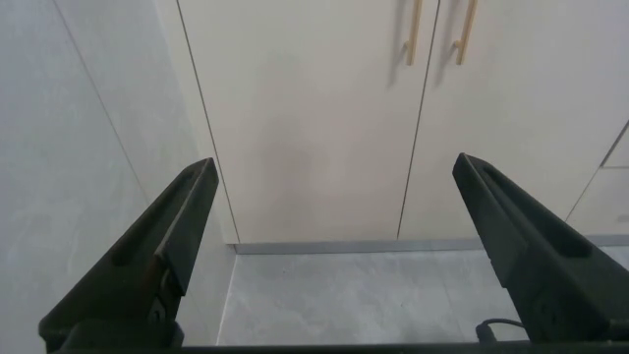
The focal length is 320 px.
### Find the distance between the double cabinet doors located at (324, 117) and the camera. In inches, please. Number only.
23.5

### Along the viewing direction, how far away is the surface at (76, 77) in inches? Number only.
12.4

### What distance is the surface at (453, 261) from the camera at in inches? Number only.
34.0

### Which has the larger distance to the camera, the surface at (256, 88) or the surface at (597, 144)?
surface at (597, 144)

### Camera distance of the surface at (454, 231) in inches? Number only.
31.3

### How far apart, point to point, are the surface at (256, 88) and the double cabinet doors located at (324, 117) in inches? Number only.
5.3

### What's the camera's distance to the surface at (409, 226) in inches? Number only.
30.7

### Range to the surface at (426, 65) in inches? Number only.
21.3

